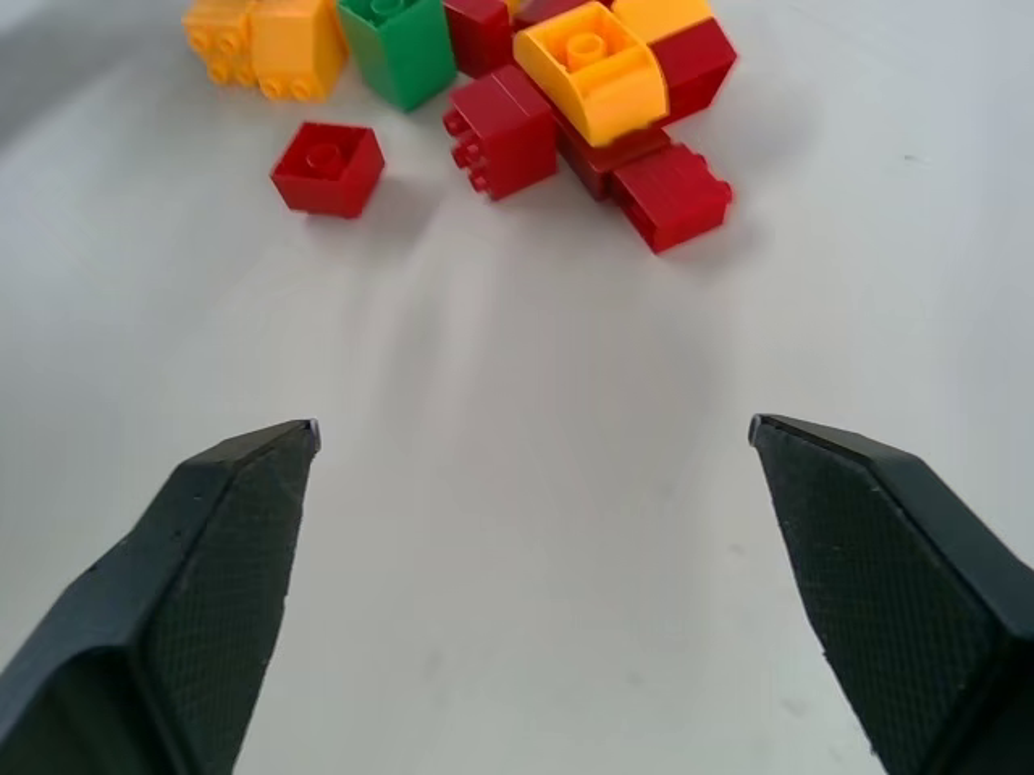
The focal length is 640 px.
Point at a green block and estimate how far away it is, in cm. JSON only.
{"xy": [399, 44], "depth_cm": 23.4}
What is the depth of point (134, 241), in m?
0.25
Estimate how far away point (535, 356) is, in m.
0.21
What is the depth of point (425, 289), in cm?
22.2
